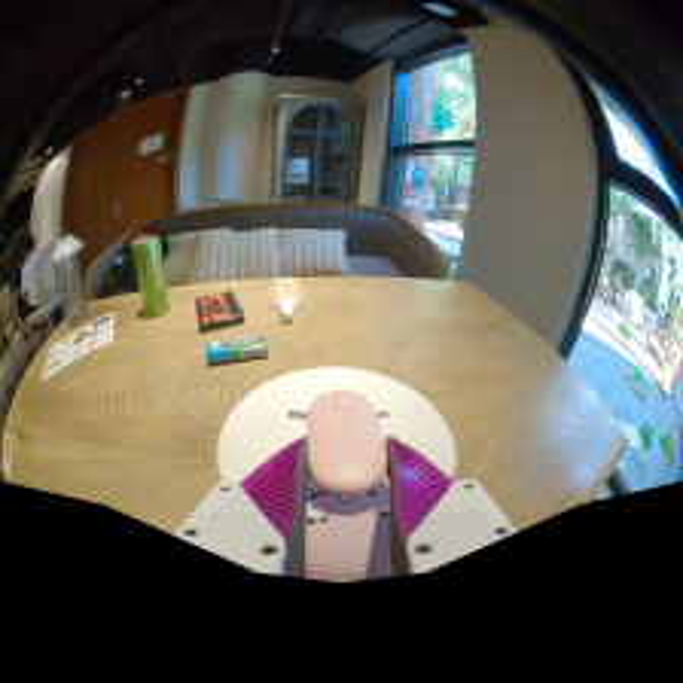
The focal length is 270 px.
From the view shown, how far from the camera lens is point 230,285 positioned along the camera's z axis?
0.555 m

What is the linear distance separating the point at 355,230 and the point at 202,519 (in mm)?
1505

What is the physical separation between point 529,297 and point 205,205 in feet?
9.548

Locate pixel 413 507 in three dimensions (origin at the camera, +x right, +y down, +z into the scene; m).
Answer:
(0.027, 0.063, 0.083)

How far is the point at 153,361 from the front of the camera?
31.6 cm

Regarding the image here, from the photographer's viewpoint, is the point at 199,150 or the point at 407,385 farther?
the point at 199,150

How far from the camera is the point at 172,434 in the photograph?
224 millimetres

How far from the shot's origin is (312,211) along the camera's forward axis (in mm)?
1356

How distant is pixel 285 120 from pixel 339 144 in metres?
0.631

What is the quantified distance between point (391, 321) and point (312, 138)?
247.0 centimetres

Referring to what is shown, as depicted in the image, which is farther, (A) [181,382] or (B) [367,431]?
(A) [181,382]

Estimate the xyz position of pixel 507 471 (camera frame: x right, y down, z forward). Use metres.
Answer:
(0.171, 0.135, 0.210)

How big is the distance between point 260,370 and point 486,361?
333 millimetres

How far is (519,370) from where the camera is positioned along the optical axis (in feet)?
1.181

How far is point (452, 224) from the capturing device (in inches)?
62.01

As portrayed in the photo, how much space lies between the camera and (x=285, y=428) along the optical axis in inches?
9.86

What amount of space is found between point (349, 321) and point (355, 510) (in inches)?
12.38

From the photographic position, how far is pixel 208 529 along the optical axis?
2.53 inches

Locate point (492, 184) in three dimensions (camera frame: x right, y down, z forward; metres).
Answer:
(0.701, -0.728, 0.930)

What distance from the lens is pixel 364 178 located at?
223.8 centimetres

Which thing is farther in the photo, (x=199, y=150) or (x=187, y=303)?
(x=199, y=150)

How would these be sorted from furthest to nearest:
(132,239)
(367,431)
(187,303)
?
1. (132,239)
2. (187,303)
3. (367,431)

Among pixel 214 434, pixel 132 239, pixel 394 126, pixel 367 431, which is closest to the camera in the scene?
pixel 367 431
